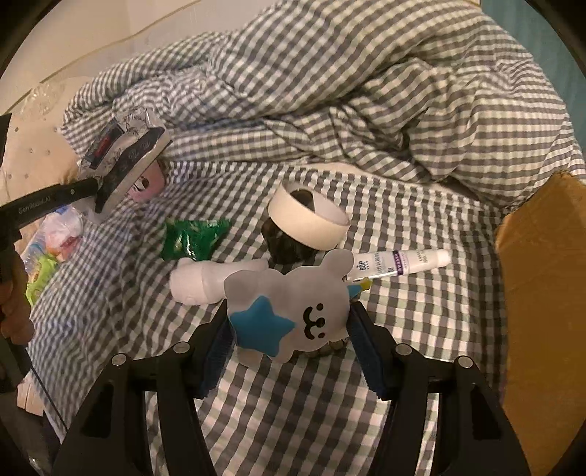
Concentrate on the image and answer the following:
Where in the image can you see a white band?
(304, 227)

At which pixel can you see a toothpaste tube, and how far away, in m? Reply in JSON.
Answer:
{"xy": [399, 262], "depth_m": 0.212}

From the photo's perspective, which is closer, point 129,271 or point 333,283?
point 333,283

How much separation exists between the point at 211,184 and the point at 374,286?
28.5 centimetres

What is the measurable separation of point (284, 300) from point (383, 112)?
0.285m

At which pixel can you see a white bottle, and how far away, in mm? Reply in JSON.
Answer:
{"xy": [209, 282], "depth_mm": 193}

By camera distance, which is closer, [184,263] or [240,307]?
[240,307]

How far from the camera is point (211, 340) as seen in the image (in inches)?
2.99

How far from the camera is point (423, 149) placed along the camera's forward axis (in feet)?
0.813

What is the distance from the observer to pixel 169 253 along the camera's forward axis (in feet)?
0.759

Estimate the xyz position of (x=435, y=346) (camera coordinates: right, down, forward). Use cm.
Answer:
(13.1, 9.2, 16.2)

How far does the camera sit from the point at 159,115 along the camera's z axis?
1.077 feet

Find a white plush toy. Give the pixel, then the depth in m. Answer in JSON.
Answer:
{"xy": [293, 311], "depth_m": 0.095}

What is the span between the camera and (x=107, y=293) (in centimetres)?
21.9

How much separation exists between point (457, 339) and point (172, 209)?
1.331 feet

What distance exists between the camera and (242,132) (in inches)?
13.22

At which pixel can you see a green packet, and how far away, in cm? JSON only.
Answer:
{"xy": [190, 238], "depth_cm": 24.0}

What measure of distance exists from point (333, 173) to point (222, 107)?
20.1 centimetres

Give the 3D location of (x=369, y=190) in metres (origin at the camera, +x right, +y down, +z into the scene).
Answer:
(0.104, -0.075, 0.290)

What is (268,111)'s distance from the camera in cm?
29.4

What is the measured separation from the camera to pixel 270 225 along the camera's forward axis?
214 mm

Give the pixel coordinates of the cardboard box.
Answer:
(542, 293)

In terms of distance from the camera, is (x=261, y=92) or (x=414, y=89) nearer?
(x=414, y=89)
